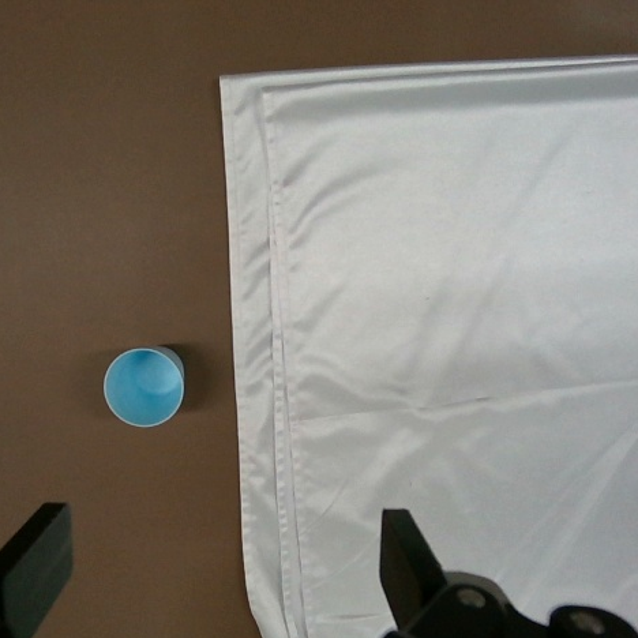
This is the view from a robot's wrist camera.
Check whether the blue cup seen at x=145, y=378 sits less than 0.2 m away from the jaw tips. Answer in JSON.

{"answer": false}

